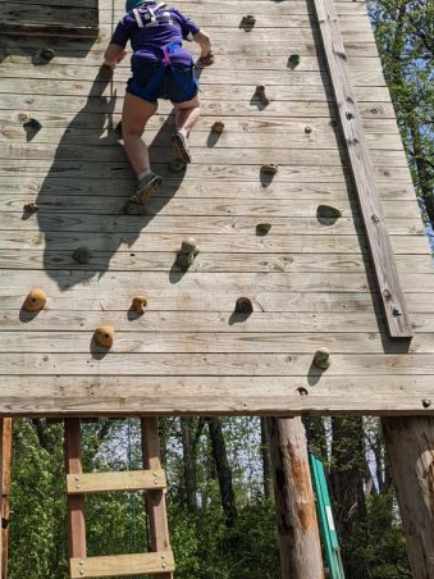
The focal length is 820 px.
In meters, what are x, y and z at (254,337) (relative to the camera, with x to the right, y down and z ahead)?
(0.19, 0.25, 4.43)

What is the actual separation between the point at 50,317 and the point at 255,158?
1.63 m

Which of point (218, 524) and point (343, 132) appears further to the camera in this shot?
point (218, 524)

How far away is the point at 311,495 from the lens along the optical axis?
676cm

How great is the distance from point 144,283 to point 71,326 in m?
0.48

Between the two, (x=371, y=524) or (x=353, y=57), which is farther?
(x=371, y=524)

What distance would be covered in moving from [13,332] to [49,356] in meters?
0.22

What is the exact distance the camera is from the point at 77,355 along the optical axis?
163 inches

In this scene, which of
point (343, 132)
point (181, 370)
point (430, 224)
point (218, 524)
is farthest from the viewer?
point (430, 224)

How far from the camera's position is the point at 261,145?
5.01m

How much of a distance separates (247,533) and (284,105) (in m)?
10.4

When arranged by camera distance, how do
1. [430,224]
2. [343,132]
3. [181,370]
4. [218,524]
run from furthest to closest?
[430,224], [218,524], [343,132], [181,370]

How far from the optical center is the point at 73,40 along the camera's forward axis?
5.03 meters

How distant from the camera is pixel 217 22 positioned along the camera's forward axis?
17.4 feet

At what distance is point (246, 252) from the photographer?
15.3 feet

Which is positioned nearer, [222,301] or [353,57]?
[222,301]

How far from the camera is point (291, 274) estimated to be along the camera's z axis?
466 cm

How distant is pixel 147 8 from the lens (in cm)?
469

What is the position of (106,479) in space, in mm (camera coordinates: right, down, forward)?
(-597, 1013, 4497)

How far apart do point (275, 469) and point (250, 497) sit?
14783 millimetres

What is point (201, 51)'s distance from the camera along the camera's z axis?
515cm

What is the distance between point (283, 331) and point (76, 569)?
1.58 meters

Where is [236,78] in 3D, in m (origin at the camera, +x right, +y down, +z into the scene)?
(0.13, -1.35, 5.17)
